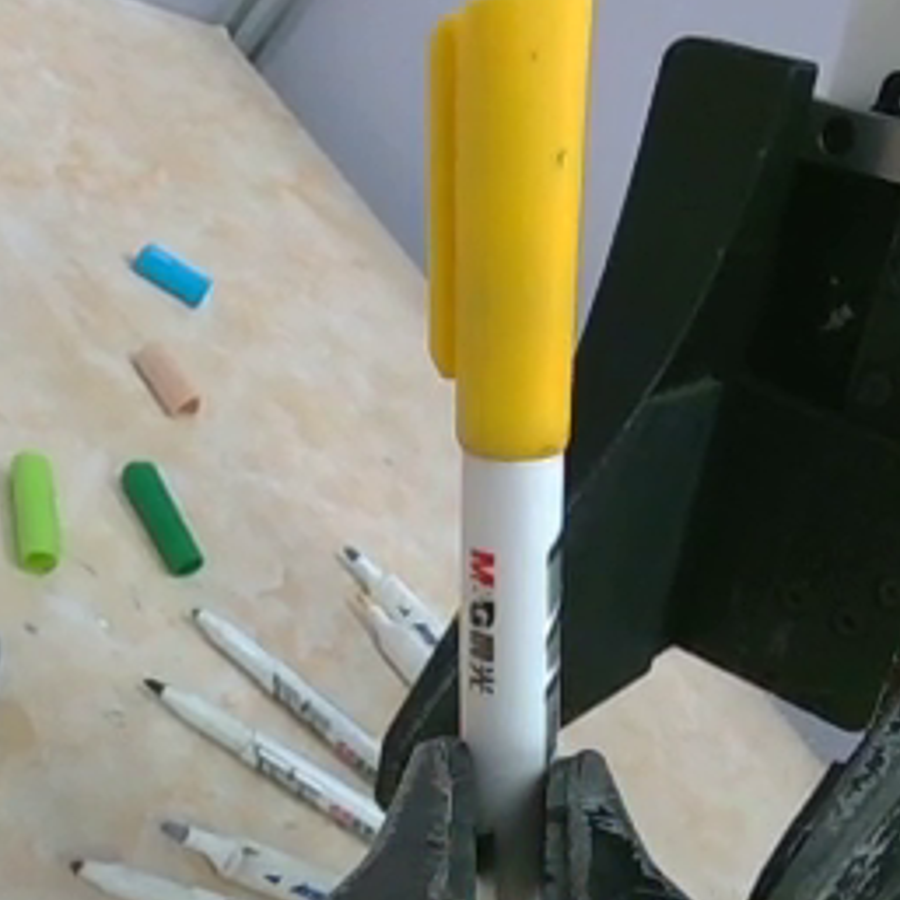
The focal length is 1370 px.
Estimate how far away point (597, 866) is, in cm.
10.6
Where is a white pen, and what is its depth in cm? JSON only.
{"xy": [341, 803], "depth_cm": 41.6}
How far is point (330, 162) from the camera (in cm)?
79.6
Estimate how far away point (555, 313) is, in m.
0.12
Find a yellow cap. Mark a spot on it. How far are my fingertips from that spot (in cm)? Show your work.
Where the fingertips would meet: at (520, 781), depth ≈ 14.9 cm
Yellow cap: at (506, 120), depth ≈ 11.6 cm
Ahead = object depth − fingertip depth = 11.6 − 14.9 = -3.3 cm
Right of the fingertips ≈ -0.1 cm
Down from the fingertips ≈ -6.0 cm
Distance = √(ahead² + right² + down²) = √((-3.3)² + (-0.1)² + (-6.0)²) = 6.8 cm
